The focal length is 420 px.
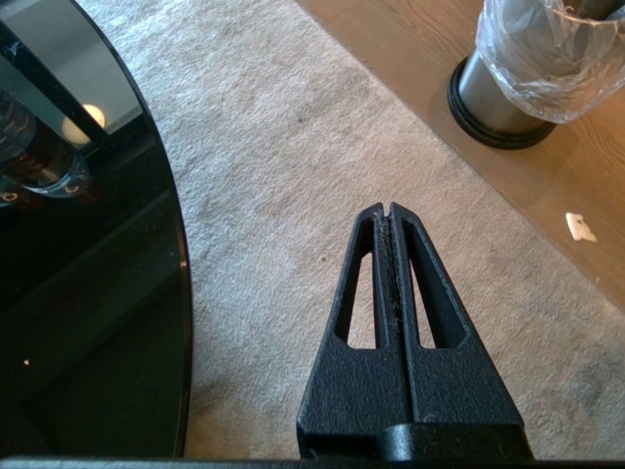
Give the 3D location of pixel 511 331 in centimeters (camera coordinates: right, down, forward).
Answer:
(33.5, 16.4, 68.7)

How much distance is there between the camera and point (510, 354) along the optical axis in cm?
67.6

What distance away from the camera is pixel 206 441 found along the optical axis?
66.1 centimetres

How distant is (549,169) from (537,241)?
0.154m

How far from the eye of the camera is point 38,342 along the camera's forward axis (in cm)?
28.8

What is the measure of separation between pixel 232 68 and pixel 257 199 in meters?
0.295

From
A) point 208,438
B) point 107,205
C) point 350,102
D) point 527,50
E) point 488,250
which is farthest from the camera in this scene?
point 350,102

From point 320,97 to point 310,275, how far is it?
0.363 meters

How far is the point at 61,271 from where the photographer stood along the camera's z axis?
30.4 cm

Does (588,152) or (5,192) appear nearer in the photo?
(5,192)

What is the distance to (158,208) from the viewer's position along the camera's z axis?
313mm

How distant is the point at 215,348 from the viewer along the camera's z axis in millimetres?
707

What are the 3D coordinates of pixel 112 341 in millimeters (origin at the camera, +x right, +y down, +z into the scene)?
(-129, 70, 284)

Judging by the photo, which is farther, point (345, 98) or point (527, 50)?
point (345, 98)

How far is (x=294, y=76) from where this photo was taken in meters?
0.868

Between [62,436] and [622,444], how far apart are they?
76.2cm

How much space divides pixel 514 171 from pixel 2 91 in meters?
0.761

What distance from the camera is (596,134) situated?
0.801 meters

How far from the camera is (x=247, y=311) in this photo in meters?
0.722

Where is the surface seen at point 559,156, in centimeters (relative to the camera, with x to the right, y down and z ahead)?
(48.1, -15.3, 79.0)

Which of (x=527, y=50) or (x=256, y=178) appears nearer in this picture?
(x=527, y=50)

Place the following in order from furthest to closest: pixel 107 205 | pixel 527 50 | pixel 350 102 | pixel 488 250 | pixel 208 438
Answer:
pixel 350 102 > pixel 488 250 > pixel 208 438 > pixel 527 50 > pixel 107 205

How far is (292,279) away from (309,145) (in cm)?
26.0
